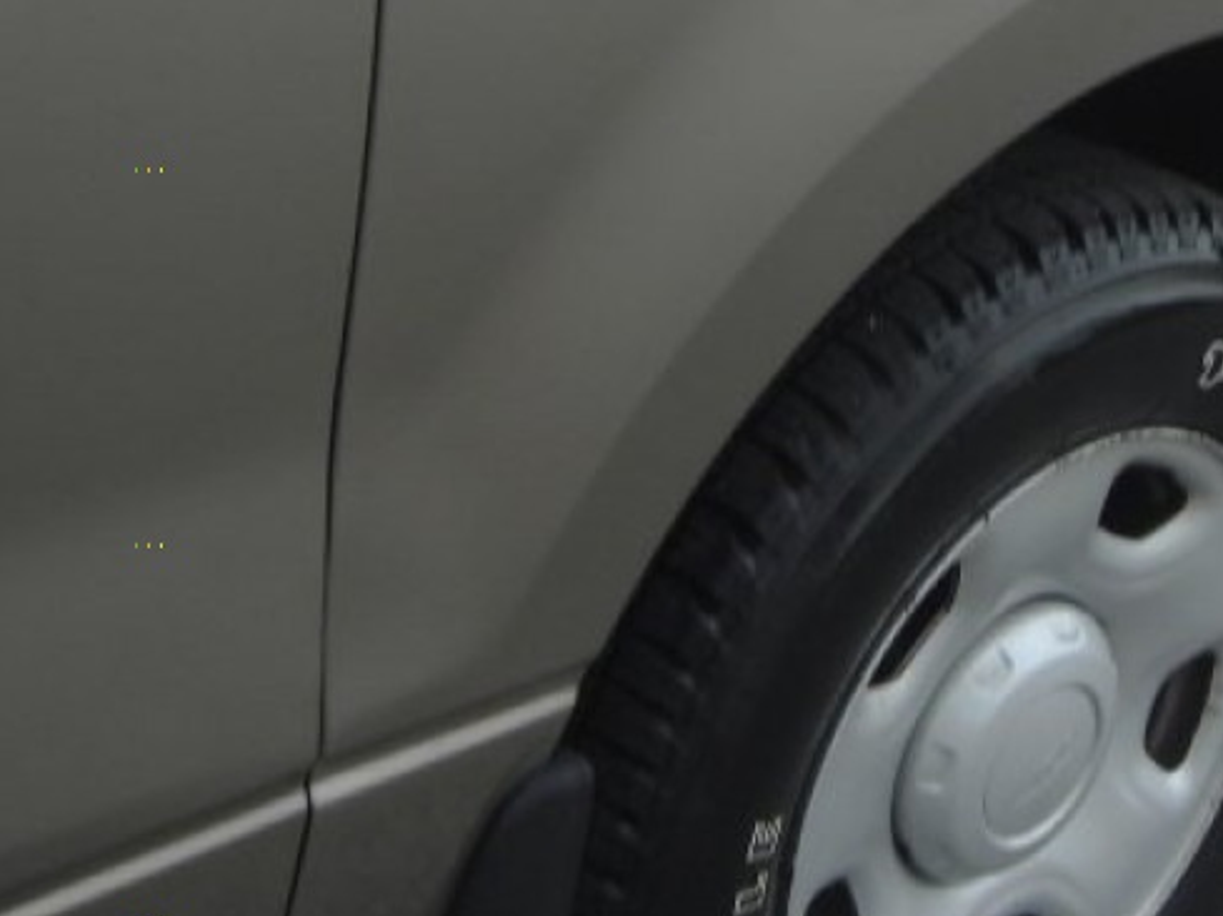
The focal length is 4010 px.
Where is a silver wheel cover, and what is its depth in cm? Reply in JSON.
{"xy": [1029, 762], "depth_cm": 260.1}
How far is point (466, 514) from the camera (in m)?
2.170
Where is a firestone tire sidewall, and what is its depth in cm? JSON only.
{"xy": [866, 579], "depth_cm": 238.5}
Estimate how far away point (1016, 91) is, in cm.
236.0
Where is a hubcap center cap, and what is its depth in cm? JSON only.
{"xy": [1009, 744], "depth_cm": 258.1}
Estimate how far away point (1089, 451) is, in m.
2.515
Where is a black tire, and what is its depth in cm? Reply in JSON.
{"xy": [846, 564], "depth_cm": 236.6}
